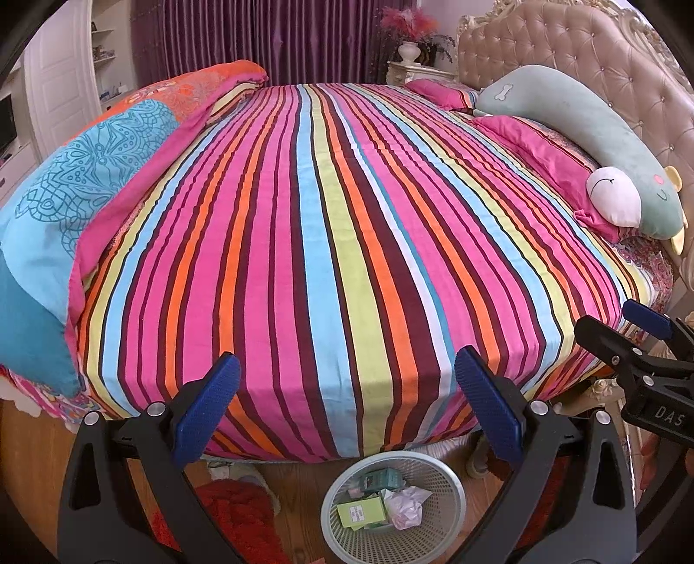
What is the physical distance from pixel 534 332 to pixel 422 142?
1.710ft

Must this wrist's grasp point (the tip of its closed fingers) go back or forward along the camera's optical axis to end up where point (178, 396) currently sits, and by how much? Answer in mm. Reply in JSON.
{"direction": "back", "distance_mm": 59}

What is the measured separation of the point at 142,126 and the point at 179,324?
0.500m

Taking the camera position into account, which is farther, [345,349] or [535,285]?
[535,285]

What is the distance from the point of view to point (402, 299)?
276mm

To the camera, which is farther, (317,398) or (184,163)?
(184,163)

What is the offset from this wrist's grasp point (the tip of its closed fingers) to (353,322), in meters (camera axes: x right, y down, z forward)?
(0.007, 0.005, 0.129)

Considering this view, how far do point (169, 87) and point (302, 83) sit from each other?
223.7cm

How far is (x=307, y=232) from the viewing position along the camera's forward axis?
1.103ft

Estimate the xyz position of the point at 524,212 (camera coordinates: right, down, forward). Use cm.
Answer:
(33.3, -13.2, 40.7)

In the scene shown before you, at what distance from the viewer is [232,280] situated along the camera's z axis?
28.3 cm

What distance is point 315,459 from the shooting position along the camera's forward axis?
367 millimetres

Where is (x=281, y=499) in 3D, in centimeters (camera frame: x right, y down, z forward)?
(-16.0, 53.5, 48.2)

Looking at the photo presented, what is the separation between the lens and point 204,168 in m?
0.464

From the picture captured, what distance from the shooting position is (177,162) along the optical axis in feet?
1.640

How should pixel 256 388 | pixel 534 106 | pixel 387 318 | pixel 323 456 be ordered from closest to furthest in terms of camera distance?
pixel 256 388
pixel 387 318
pixel 323 456
pixel 534 106

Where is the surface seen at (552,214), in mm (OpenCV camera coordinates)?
(423, -139, 414)

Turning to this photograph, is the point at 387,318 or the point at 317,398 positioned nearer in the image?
the point at 317,398

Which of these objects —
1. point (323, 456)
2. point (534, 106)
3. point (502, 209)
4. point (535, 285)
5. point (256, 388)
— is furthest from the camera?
point (534, 106)

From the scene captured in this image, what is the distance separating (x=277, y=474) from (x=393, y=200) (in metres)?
0.666

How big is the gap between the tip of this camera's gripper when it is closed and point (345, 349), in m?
0.119

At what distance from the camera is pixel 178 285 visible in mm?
275

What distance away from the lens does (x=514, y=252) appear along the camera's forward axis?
334 millimetres

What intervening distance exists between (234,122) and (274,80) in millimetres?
2110

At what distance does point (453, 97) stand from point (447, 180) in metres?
0.822

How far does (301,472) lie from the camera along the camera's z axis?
535 mm

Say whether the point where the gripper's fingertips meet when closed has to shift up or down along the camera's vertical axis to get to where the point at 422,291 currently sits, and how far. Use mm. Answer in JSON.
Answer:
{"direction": "up", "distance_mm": 25}
